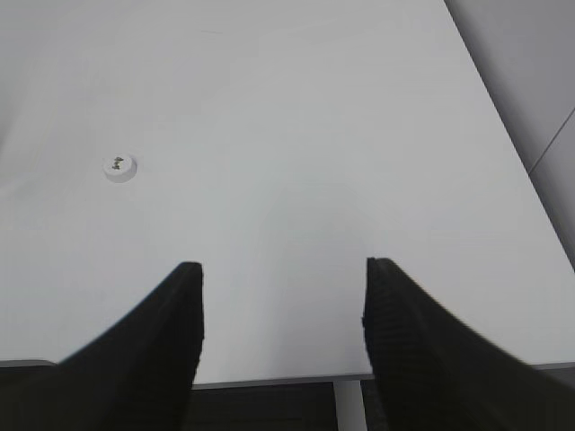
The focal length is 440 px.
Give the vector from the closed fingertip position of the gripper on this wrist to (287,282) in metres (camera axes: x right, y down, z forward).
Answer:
(-0.001, 0.044, 0.246)

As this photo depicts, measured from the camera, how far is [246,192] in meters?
0.421

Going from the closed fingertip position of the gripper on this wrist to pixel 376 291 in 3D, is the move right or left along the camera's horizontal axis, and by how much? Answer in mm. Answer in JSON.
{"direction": "right", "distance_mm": 22}

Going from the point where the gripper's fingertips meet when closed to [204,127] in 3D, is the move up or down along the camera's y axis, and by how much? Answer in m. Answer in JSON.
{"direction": "up", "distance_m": 0.101}

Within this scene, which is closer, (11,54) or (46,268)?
(46,268)

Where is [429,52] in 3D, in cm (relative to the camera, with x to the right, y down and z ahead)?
(17.3, -18.2, 55.1)

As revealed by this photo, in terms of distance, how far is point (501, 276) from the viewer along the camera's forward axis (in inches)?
14.69

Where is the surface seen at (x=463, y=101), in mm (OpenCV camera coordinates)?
(196, -111, 500)

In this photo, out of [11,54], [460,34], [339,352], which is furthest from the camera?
[460,34]

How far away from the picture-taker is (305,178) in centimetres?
43.2

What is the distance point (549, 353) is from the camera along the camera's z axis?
0.336 metres

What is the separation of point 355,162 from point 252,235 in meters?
0.132

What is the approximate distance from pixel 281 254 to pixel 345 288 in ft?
0.202

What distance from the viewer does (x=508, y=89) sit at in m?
0.503

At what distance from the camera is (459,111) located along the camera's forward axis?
489 millimetres

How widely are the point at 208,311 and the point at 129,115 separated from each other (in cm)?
24.6

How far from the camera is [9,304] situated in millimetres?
354

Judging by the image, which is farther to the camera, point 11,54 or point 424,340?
point 11,54

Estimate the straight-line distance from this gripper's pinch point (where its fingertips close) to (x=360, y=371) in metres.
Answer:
0.235

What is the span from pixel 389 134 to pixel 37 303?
0.361 metres

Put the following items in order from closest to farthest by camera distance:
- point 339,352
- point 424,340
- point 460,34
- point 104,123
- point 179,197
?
point 424,340 → point 339,352 → point 179,197 → point 104,123 → point 460,34

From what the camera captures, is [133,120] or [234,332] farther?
[133,120]

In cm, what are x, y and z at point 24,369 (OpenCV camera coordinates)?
(-19.6, 12.7, 32.9)

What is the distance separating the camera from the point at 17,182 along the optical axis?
42.4cm

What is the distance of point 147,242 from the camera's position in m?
0.388

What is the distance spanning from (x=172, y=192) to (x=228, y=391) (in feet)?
0.617

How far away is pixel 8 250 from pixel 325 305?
27.5 centimetres
